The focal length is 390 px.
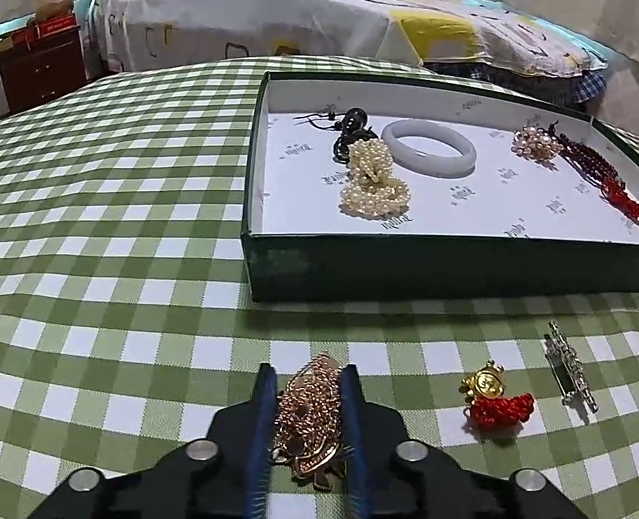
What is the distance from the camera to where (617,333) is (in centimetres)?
15.1

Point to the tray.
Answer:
(473, 270)

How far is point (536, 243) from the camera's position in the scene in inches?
5.50

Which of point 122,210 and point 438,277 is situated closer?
point 438,277

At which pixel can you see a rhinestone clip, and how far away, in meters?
(570, 367), 0.130 meters

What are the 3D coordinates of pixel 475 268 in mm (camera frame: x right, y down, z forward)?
(63, 3, 149)

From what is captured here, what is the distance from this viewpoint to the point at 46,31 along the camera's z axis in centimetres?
131.0

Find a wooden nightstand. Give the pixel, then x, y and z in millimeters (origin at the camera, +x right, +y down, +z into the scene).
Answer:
[39,65], at (-1359, -983, 1357)

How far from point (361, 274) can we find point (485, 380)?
62 millimetres

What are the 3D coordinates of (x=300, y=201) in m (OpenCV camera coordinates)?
(-0.010, -0.031, 0.206)

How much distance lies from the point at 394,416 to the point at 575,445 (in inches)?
3.39

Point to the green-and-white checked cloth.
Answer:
[58, 285]

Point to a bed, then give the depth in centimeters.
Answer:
[309, 21], 58.3 centimeters

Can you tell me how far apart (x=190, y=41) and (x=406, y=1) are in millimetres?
563

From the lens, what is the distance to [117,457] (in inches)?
3.99

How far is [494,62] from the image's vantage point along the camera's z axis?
68.3cm

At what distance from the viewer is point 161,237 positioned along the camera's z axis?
0.597 feet

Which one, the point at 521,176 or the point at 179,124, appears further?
the point at 179,124

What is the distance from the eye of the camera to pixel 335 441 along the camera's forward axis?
0.110 meters

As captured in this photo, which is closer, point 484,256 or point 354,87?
point 484,256

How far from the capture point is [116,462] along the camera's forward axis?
0.329ft

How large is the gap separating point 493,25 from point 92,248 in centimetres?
109.9
